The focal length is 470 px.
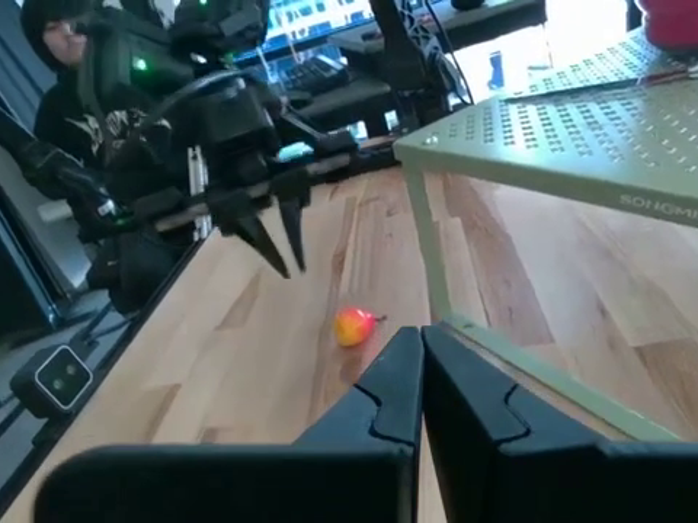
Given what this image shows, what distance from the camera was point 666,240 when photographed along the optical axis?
383 mm

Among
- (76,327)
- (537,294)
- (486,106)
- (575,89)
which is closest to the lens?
(575,89)

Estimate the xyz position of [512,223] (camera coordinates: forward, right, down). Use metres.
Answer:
(0.484, 0.172, -0.041)

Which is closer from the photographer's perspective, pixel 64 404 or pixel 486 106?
pixel 486 106

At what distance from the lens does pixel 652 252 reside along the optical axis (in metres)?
0.38

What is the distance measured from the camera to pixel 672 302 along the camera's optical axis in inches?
12.72

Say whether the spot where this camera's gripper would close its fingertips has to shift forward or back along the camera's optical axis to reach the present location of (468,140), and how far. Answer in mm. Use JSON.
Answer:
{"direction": "forward", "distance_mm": 170}

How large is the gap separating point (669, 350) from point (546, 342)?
0.08 metres

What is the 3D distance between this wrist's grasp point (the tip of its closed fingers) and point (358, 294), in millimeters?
350

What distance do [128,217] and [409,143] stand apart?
69.8 cm

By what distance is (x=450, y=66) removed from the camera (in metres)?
0.69

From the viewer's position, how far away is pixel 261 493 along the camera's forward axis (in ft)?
0.12

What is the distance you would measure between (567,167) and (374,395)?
17.9 cm

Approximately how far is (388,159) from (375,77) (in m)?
0.41

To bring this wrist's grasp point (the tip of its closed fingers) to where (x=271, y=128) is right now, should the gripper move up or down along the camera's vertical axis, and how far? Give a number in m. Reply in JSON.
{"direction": "up", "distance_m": 0.117}

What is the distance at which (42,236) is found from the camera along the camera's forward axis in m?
2.64

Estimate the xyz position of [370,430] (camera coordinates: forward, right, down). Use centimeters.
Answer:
(6.0, 0.3, 2.2)

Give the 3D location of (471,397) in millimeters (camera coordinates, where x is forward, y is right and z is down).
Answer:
(69, 18, 20)

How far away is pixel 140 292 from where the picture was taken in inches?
48.68

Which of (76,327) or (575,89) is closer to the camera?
(575,89)

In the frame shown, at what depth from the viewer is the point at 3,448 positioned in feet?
5.73

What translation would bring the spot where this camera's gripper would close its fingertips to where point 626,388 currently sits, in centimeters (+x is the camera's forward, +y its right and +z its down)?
(16.8, 15.1, 6.0)

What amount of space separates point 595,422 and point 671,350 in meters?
0.08

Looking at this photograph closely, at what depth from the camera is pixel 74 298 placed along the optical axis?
2.87 metres

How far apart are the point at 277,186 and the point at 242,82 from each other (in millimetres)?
82

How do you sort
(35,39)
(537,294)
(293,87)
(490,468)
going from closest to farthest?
(490,468) < (537,294) < (293,87) < (35,39)
